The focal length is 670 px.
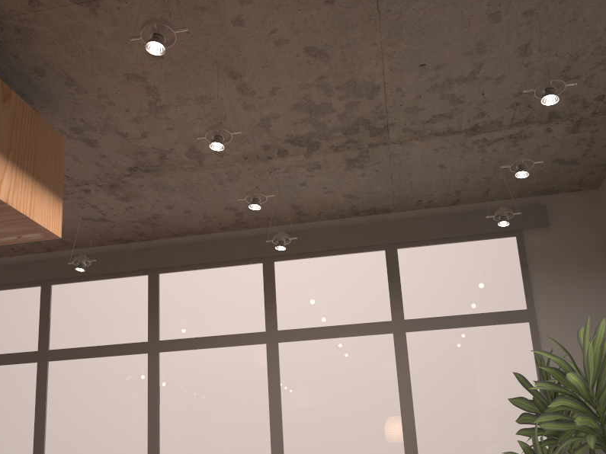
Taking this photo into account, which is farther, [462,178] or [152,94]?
[462,178]

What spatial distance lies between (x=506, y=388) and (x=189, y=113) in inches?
121

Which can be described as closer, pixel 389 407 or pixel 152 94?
pixel 152 94

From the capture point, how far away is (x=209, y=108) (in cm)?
387

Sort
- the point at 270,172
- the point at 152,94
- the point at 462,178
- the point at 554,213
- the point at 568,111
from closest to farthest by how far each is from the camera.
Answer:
the point at 152,94 < the point at 568,111 < the point at 270,172 < the point at 462,178 < the point at 554,213

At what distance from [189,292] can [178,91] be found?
2.39 m

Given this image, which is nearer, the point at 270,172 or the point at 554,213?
the point at 270,172

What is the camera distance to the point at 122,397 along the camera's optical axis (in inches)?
215

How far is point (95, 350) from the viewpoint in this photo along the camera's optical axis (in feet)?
18.4

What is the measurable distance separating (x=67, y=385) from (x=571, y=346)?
13.3 ft

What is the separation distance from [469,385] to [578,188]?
1758 millimetres

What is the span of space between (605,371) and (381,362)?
202 centimetres

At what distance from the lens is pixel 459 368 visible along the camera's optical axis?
5122mm

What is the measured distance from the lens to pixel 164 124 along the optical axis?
13.1 feet

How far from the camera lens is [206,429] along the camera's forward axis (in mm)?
5257

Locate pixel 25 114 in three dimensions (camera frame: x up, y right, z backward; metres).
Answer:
(0.55, -1.36, -3.27)

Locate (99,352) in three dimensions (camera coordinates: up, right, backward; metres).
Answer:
(-1.07, -1.74, -5.61)

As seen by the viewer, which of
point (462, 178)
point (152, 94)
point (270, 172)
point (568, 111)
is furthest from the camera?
point (462, 178)

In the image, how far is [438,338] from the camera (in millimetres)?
5221

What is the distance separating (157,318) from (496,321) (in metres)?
2.75

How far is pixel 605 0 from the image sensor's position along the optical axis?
3237mm

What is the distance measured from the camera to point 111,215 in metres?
5.29

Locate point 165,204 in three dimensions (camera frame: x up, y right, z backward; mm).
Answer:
(172, -1058, -5143)
